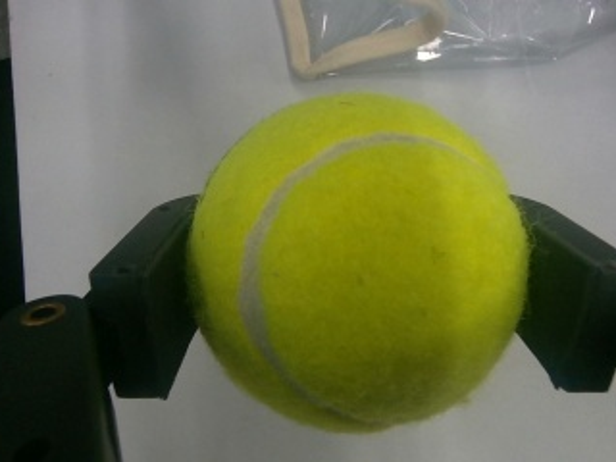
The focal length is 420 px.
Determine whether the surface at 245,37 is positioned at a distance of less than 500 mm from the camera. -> Yep.
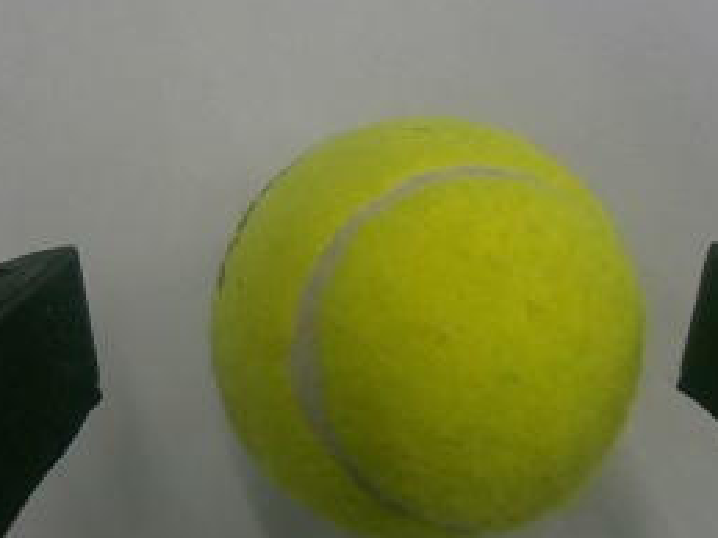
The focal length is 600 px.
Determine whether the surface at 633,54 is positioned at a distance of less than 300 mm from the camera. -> Yep.
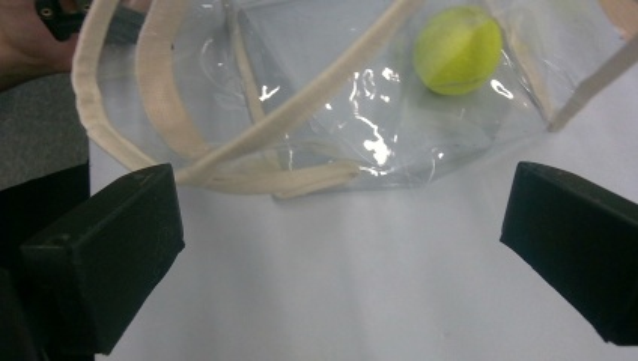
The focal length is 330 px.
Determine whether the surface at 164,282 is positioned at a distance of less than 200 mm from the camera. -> Nope.
